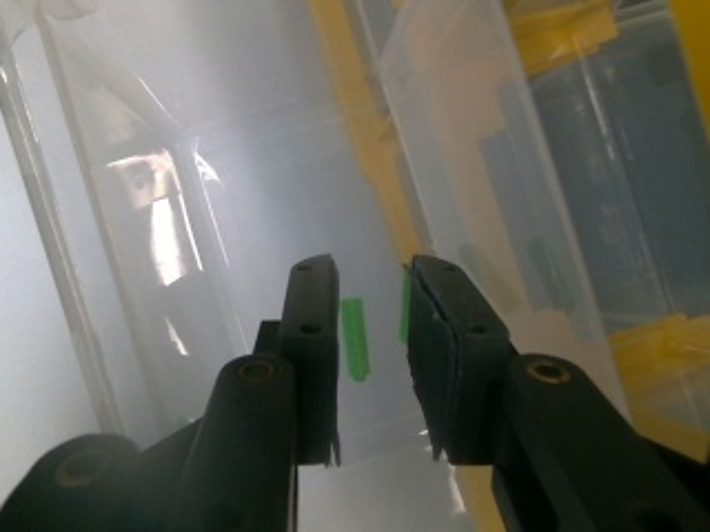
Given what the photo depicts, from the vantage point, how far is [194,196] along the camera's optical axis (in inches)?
10.22

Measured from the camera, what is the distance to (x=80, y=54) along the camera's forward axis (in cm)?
25.2

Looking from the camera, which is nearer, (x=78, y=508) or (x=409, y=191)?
(x=78, y=508)

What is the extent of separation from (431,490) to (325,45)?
25.7 centimetres

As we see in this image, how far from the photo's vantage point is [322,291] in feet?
0.304

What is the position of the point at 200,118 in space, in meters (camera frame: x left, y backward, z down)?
(0.085, -0.261, -0.081)

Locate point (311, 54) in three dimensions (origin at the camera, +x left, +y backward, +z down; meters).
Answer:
(0.025, -0.272, -0.120)

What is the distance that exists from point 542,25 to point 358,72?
121 mm

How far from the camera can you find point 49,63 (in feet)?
0.818

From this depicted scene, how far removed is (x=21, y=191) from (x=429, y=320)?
0.251m

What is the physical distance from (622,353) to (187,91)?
240 millimetres

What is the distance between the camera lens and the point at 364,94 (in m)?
0.256

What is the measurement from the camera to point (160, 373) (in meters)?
0.254

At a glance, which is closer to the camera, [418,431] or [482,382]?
[482,382]

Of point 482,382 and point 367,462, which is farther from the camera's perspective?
point 367,462

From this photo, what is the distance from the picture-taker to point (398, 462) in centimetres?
27.3

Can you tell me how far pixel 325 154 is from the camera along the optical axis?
27.1cm

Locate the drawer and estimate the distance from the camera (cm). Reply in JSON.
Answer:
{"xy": [61, 275], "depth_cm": 24.5}
